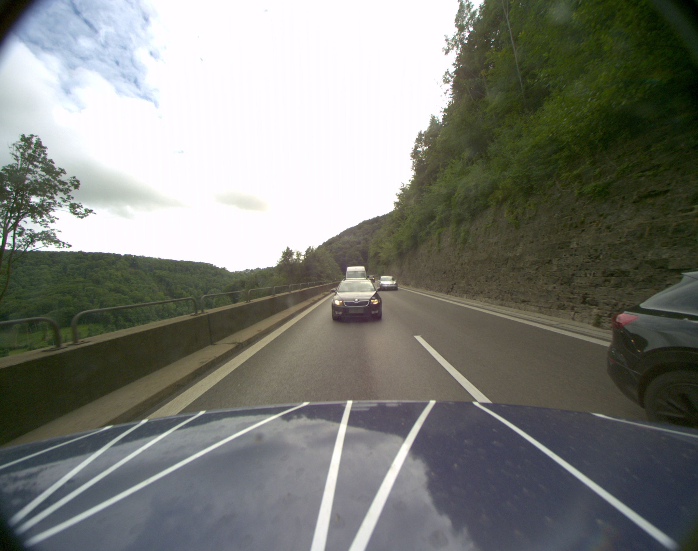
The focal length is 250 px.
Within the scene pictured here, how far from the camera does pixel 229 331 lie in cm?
634

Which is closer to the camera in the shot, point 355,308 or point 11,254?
point 355,308

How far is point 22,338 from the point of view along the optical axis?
8.47 feet

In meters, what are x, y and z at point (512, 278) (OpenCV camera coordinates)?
(6.48, -0.01, 9.82)

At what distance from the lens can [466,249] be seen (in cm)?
1486

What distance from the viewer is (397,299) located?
1581cm

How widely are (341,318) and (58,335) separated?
623cm

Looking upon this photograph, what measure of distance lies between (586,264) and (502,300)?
369cm

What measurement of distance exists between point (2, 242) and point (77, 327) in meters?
24.2

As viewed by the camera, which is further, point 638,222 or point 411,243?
point 411,243

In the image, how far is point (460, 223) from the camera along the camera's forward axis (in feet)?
53.9

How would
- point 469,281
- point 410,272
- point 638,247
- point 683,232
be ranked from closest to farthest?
point 683,232 → point 638,247 → point 469,281 → point 410,272

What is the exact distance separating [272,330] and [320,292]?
14.1m

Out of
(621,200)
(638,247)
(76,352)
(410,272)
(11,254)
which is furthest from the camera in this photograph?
(410,272)

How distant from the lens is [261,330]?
7.49 metres

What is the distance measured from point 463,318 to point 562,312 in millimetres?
5903

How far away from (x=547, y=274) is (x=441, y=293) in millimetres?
9468

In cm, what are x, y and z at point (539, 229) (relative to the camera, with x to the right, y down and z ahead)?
(686, -178, 887)

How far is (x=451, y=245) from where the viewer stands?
57.4ft

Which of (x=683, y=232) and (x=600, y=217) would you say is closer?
(x=683, y=232)

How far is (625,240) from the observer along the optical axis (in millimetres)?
5867

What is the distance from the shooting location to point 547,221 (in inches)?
337

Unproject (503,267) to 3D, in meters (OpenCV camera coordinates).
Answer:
(6.61, -0.48, 10.58)
